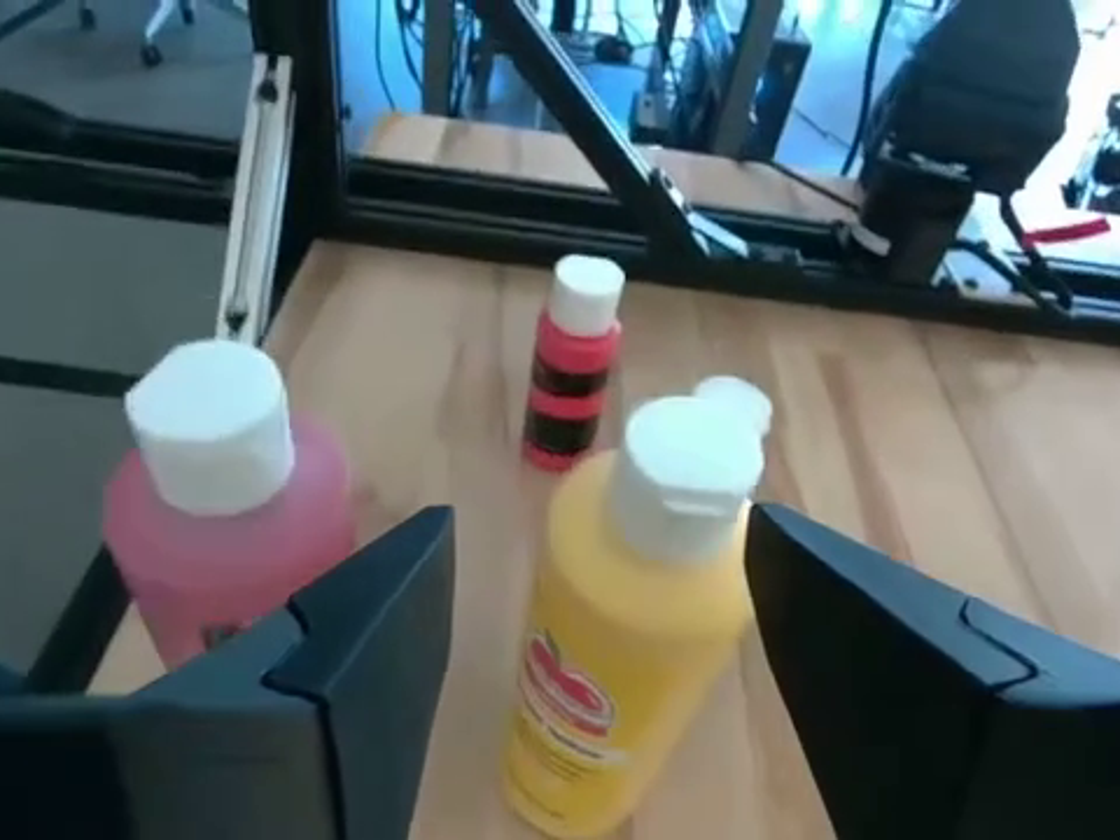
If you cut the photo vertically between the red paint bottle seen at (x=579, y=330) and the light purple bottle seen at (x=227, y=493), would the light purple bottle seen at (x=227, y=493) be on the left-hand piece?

Yes.

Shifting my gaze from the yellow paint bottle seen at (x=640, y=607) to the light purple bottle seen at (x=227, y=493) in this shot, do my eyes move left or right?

Left.

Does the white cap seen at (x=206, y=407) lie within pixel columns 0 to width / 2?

Yes.

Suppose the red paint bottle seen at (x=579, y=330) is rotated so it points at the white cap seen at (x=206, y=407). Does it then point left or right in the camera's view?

Left.

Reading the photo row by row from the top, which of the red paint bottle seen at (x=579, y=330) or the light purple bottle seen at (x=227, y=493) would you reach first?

The red paint bottle.

